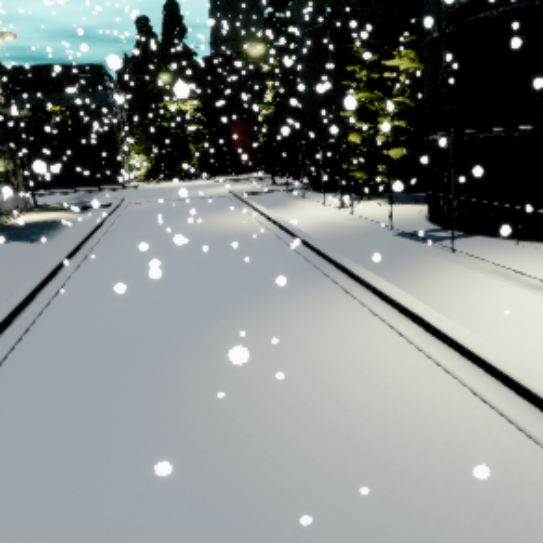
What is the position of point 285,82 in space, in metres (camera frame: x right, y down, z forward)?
(1.55, -13.22, 46.99)

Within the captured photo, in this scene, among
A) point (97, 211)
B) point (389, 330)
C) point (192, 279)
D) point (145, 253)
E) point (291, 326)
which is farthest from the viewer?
point (97, 211)

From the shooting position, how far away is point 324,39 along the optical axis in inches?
1405

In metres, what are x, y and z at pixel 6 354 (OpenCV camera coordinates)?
(-4.48, 1.56, 11.22)

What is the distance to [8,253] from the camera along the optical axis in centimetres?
2409

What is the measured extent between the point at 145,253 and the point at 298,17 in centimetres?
2410

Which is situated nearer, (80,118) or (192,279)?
(192,279)

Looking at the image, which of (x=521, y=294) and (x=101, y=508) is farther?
(x=521, y=294)

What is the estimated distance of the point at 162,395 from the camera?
853cm

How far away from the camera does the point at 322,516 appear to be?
5062 mm

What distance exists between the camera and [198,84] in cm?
7081

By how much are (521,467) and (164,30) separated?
68739 mm

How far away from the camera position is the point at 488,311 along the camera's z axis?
10828 mm

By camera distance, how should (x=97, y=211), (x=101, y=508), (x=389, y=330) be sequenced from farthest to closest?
(x=97, y=211) > (x=389, y=330) > (x=101, y=508)

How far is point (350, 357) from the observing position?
911 centimetres

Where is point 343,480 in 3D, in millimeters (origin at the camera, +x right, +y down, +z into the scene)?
(715, 2085, 5623)

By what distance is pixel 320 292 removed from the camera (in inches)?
535

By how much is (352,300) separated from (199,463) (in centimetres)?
691

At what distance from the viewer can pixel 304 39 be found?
39260 mm

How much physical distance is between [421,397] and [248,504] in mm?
2934

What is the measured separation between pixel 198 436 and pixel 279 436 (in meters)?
1.00

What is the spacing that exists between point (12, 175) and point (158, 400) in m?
35.9
